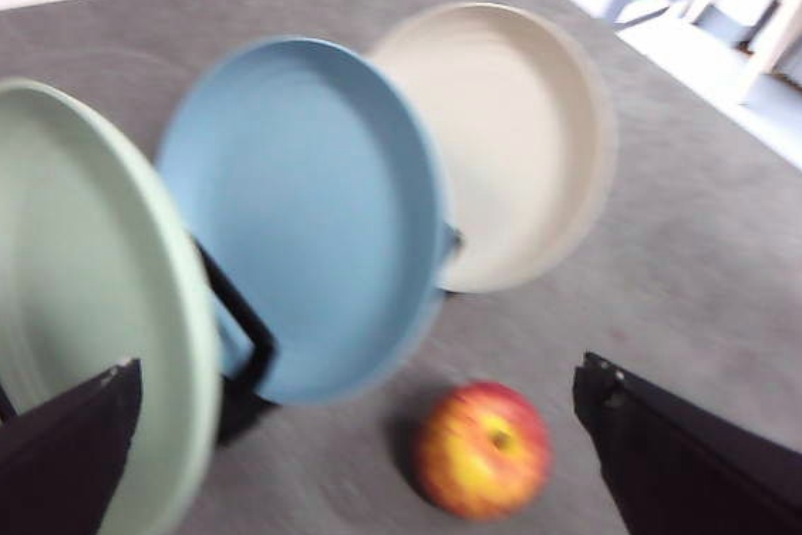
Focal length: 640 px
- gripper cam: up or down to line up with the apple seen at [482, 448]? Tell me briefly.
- Direction: down.
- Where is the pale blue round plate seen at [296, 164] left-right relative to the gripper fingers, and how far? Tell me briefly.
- It comes to 38 mm to the left.
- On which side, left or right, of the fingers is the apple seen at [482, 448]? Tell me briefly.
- The answer is right.
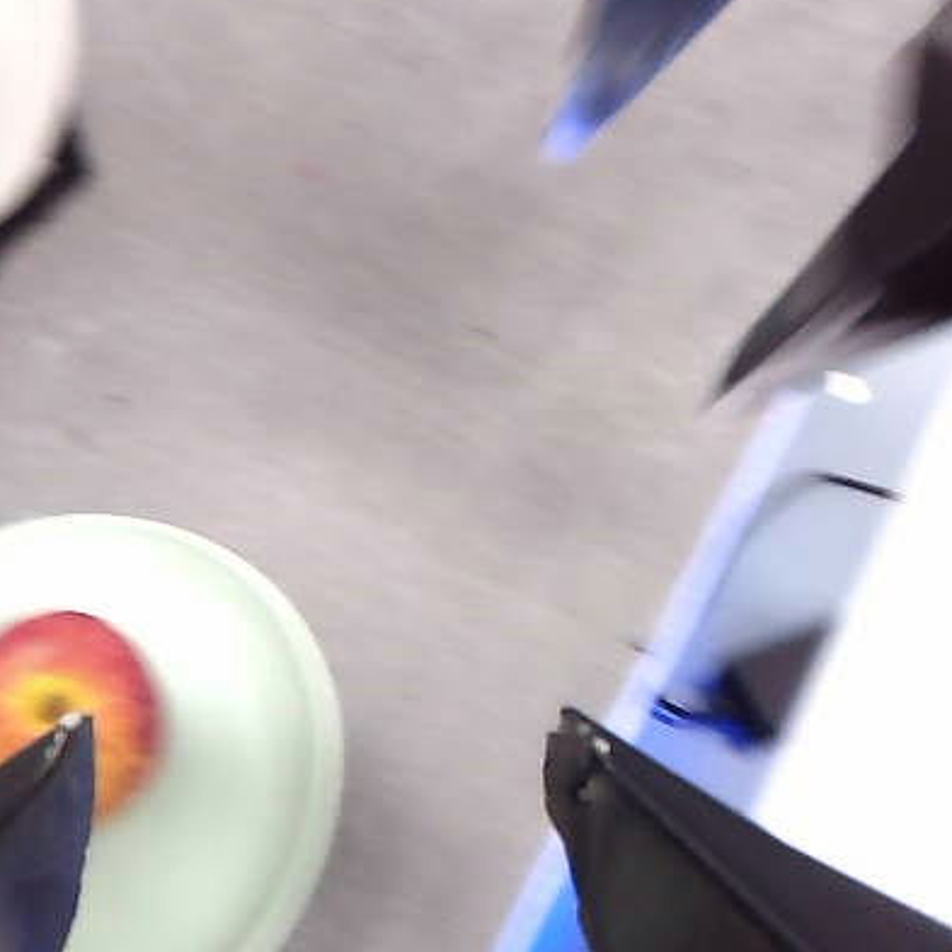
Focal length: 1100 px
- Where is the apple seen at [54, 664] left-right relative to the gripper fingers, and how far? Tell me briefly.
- It comes to 91 mm to the left.
